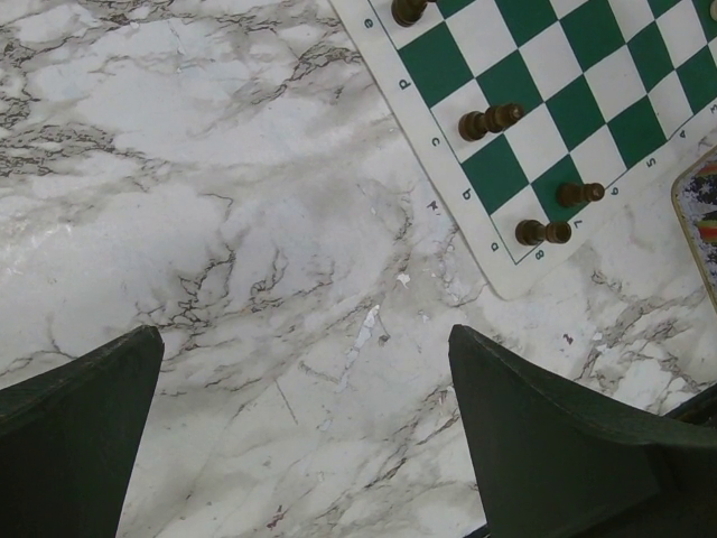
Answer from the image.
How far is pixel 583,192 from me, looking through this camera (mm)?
Close to 309 millimetres.
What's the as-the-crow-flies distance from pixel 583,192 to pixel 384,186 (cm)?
My estimate is 12.7 centimetres.
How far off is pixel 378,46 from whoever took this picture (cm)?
Estimated at 27.1 centimetres.
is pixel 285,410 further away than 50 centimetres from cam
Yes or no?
no
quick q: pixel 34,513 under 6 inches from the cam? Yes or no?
yes
